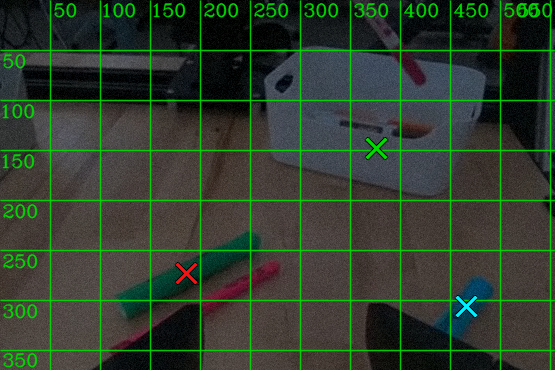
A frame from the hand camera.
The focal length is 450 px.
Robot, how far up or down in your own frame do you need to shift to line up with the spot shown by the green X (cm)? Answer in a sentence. That's 0.1 cm up, gripper frame.
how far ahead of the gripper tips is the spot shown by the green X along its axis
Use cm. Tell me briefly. Approx. 32.7 cm.
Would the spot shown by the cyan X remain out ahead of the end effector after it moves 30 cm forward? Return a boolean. False
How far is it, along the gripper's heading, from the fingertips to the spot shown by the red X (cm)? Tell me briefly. 20.6 cm along the approach axis.
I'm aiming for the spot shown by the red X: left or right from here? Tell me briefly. Should be left.
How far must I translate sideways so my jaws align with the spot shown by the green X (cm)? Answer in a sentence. My estimate is 10.8 cm right.
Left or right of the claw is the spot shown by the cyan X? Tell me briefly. Easy: right.
